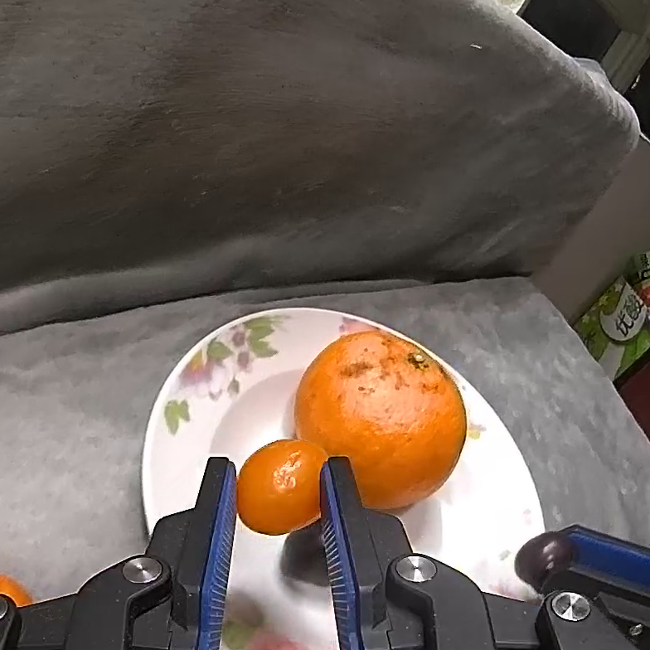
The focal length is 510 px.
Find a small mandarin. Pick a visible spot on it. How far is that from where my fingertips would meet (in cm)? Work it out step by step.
Where the fingertips would meet: at (277, 473), depth ~ 13.1 cm
Small mandarin: at (281, 485), depth ~ 12.7 cm
Forward = object depth - fingertip depth = 12.7 - 13.1 = -0.4 cm
Right of the fingertips ~ 0.1 cm
Down from the fingertips ~ 0.2 cm
Total distance = sqrt(forward**2 + right**2 + down**2) = sqrt((-0.4)**2 + 0.1**2 + 0.2**2) = 0.5 cm
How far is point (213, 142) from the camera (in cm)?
18.9
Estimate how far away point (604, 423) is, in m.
0.33
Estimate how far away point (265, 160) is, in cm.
21.4
